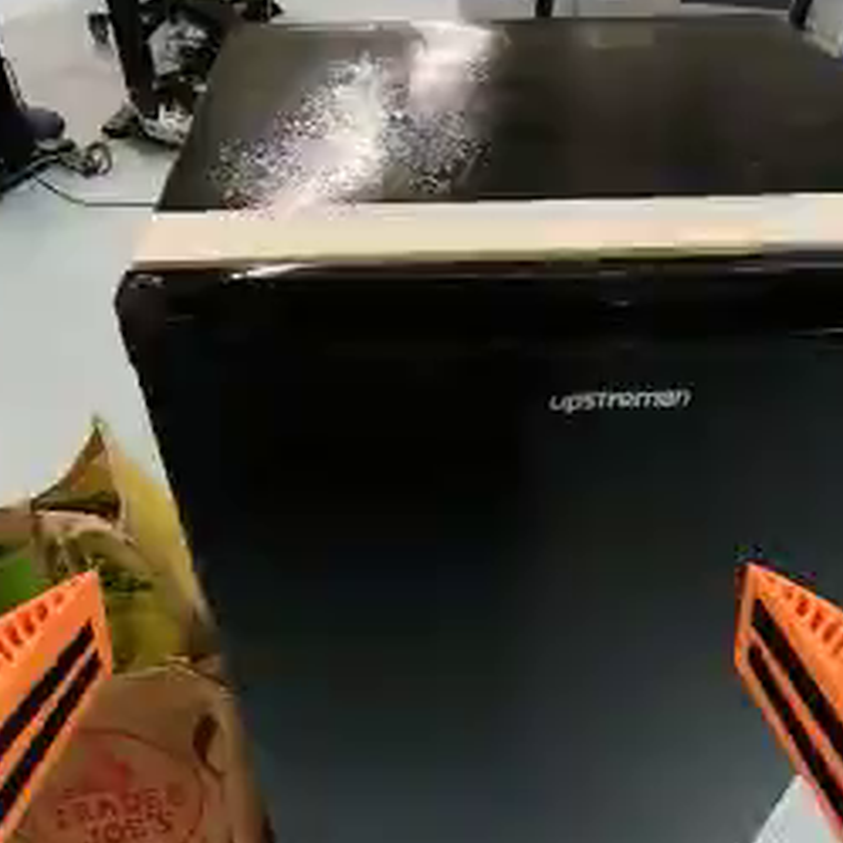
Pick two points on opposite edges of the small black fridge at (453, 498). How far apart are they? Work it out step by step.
Physical span ≈ 70.0 cm
Edge pixels: (264, 783), (768, 25)
Span in pixels = sqrt((768 - 264)^2 + (783 - 25)^2) = 910 px
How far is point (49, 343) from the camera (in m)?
1.642
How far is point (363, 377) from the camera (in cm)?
37.6
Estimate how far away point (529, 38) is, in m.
0.605
